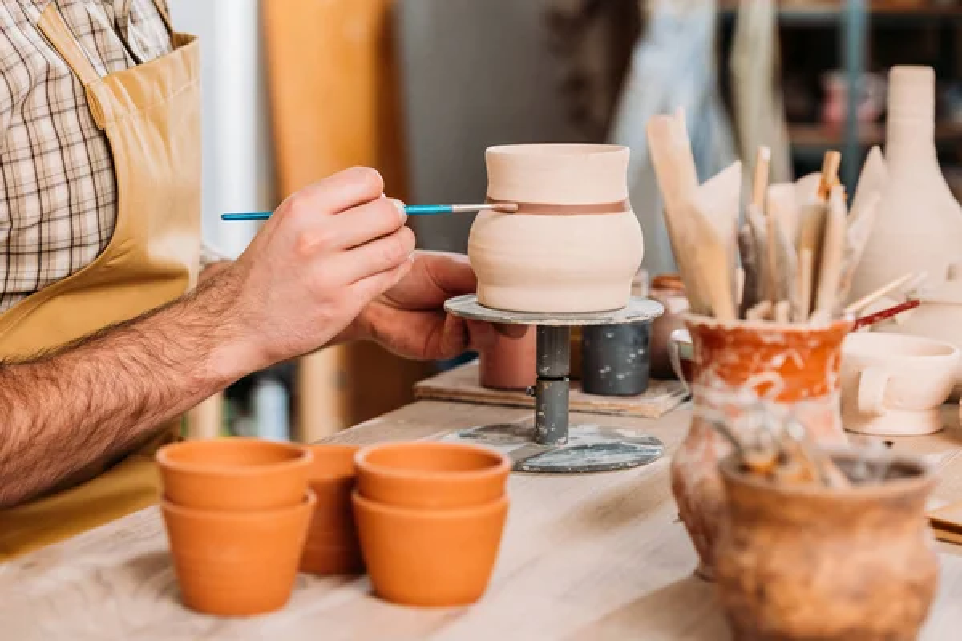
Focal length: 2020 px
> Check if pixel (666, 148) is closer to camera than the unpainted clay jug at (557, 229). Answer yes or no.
Yes.
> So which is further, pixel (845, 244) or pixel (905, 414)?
Pixel (905, 414).
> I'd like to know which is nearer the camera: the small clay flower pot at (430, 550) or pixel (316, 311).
The small clay flower pot at (430, 550).
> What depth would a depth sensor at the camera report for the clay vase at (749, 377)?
1.20 metres.
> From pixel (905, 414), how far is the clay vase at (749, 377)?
0.41 metres.
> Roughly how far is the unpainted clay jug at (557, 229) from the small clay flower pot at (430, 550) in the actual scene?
0.36 metres.
